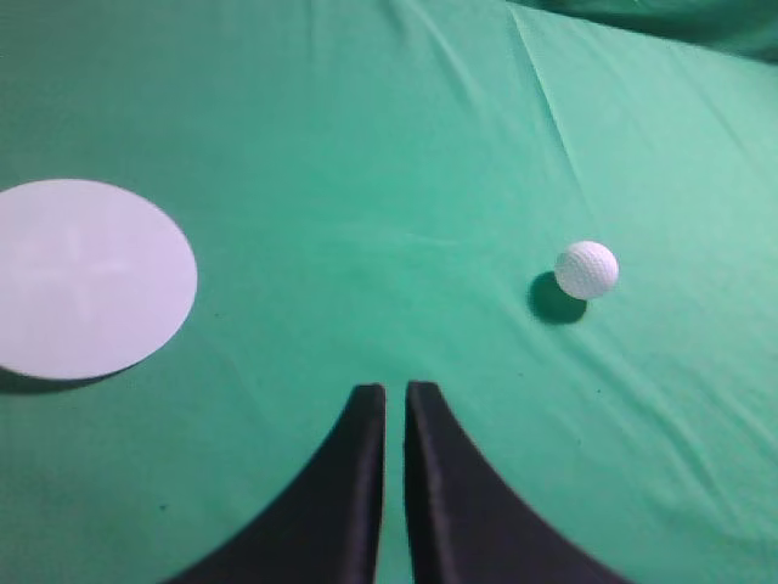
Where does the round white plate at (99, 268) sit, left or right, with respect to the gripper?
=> left
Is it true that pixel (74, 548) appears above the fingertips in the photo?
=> no
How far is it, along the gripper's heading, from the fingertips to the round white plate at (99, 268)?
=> 19.5 cm
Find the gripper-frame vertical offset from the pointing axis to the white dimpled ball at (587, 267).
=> 6.4 cm down
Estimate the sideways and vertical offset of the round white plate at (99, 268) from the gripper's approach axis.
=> 15.6 cm left; 3.9 cm down
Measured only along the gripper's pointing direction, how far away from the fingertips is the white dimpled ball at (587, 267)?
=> 26.5 cm
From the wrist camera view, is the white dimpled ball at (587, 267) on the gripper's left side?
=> no
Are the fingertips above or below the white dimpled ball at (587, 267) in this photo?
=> below
